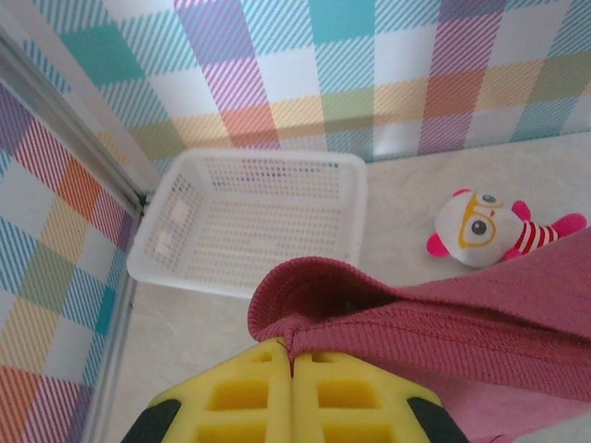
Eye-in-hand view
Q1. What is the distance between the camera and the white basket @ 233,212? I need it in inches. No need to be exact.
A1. Looks like 28 in.

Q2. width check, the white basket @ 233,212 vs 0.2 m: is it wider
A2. Yep.

